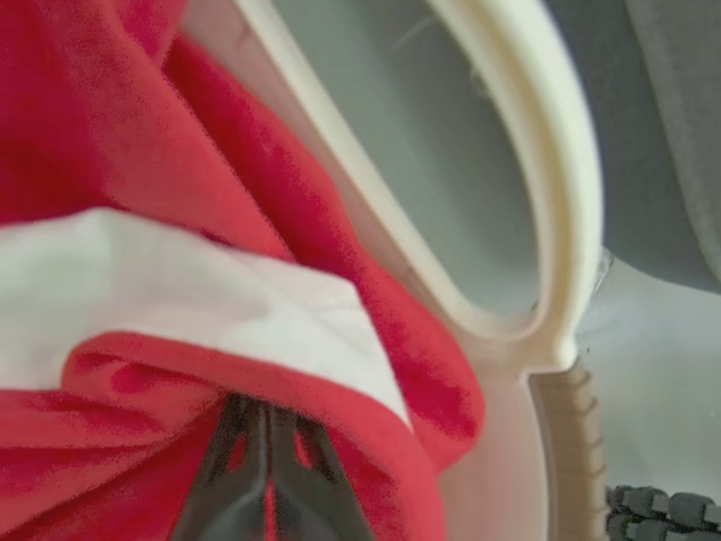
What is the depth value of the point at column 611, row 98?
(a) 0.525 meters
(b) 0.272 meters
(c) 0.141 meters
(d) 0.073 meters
b
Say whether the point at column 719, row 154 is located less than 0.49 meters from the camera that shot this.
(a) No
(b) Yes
b
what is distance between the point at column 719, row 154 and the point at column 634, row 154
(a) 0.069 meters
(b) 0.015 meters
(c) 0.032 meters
c
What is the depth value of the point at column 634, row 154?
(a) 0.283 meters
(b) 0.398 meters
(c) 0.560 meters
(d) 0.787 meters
a
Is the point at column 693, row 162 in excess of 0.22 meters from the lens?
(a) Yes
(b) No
a
